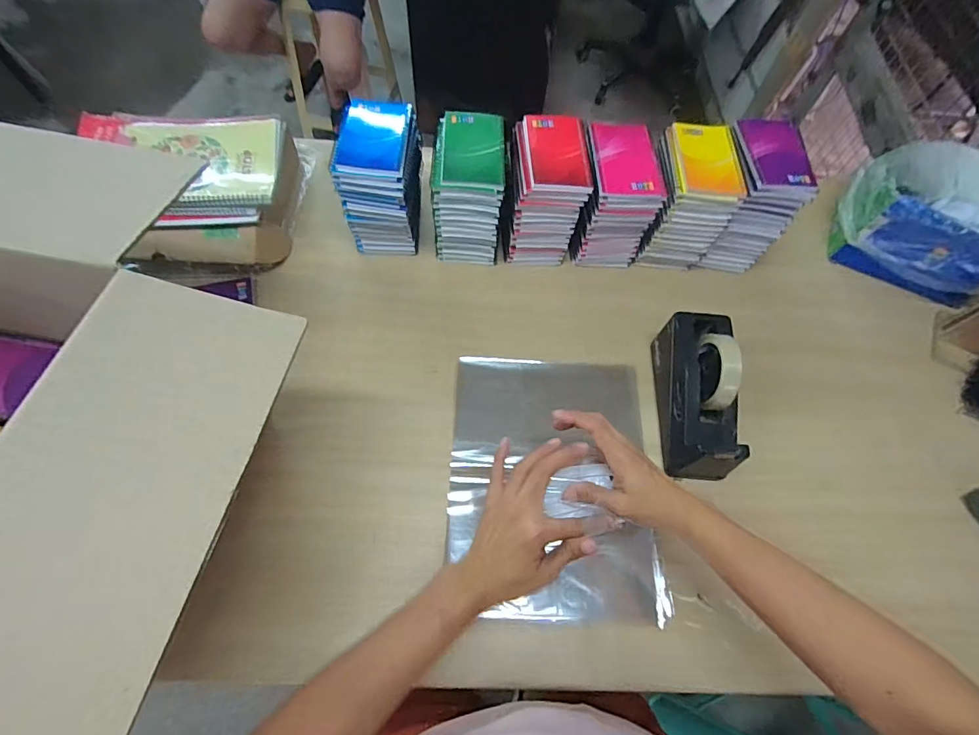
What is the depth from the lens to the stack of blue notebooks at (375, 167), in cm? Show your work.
Edges: (374, 100), (372, 255)
True span across the line of sight ≈ 23.0 cm
Span in the image = √((374 - 372)² + (255 - 100)²) = 155 px
Focal length ≈ 450 px
Depth = focal length · true span / span in the image = 450 · 23.0 / 155 = 66.8 cm
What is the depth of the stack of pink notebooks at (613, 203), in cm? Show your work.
Edges: (632, 124), (613, 267)
True span across the line of sight ≈ 21.6 cm
Span in the image = √((632 - 613)² + (267 - 124)²) = 144 px
Depth = focal length · true span / span in the image = 450 · 21.6 / 144 = 67.5 cm
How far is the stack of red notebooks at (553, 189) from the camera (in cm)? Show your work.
Edges: (559, 115), (540, 265)
True span across the line of sight ≈ 22.8 cm
Span in the image = √((559 - 540)² + (265 - 115)²) = 151 px
Depth = focal length · true span / span in the image = 450 · 22.8 / 151 = 67.9 cm
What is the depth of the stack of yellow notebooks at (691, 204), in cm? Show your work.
Edges: (714, 125), (681, 268)
True span across the line of sight ≈ 22.0 cm
Span in the image = √((714 - 681)² + (268 - 125)²) = 147 px
Depth = focal length · true span / span in the image = 450 · 22.0 / 147 = 67.3 cm
